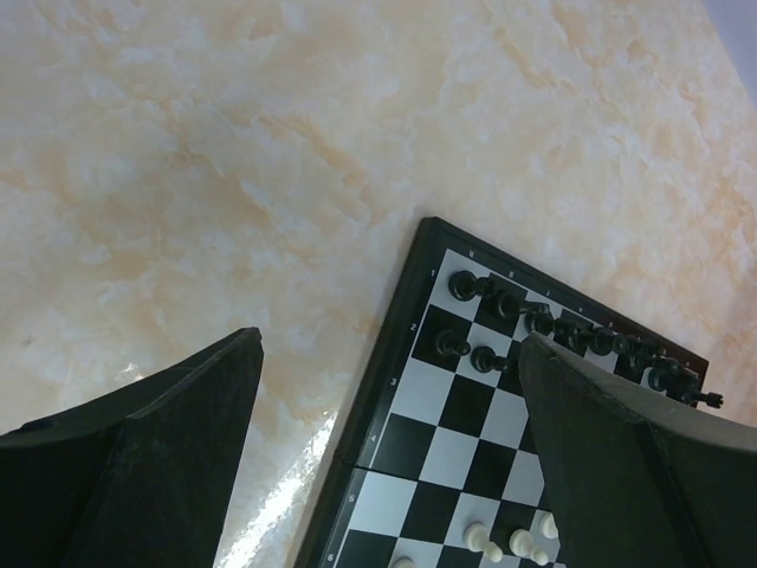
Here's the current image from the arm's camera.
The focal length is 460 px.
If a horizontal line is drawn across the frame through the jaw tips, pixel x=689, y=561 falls below it.
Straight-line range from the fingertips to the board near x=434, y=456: 14.2 centimetres.
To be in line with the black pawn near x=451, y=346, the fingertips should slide 3.5 centimetres to the right.
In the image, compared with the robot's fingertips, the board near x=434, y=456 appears lower.
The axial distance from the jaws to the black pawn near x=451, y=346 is 5.6 centimetres.
